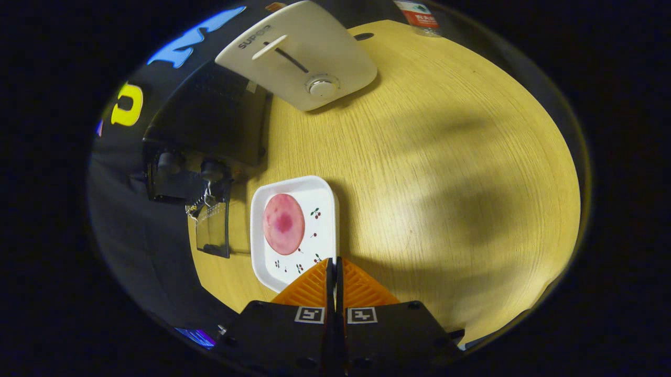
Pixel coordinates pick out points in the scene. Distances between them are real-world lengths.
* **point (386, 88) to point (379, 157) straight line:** 12cm.
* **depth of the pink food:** 19cm.
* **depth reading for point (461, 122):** 12cm.
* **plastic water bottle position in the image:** Not in frame.
